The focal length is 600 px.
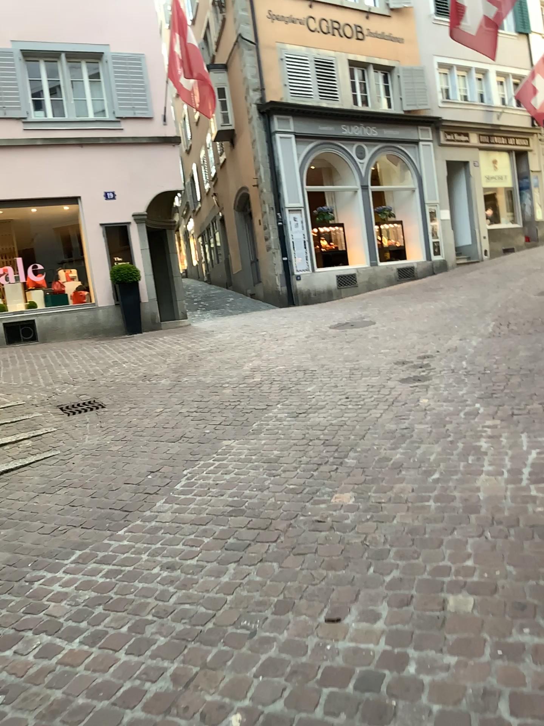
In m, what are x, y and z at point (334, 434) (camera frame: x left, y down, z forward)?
(-0.45, 0.55, 4.23)

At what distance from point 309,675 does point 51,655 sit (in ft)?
3.15

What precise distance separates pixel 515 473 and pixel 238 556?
57.2 inches

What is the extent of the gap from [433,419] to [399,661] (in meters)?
2.54

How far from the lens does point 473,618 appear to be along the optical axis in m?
1.96

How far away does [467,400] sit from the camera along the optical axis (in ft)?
15.0

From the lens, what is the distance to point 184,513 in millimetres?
3223

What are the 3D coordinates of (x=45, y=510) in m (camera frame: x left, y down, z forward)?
(1.31, 0.90, 3.51)

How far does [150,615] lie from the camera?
2.31 m

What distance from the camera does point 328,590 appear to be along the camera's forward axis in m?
2.27

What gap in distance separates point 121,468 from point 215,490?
0.93 meters

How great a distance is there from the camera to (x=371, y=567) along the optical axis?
2379mm

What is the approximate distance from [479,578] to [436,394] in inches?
111

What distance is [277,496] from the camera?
10.7 ft

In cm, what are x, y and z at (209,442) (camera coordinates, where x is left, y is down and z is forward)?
(45, 65, 446)

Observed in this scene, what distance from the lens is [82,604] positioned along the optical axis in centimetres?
245

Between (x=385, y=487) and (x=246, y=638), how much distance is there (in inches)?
51.2

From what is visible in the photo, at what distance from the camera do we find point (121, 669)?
2016mm
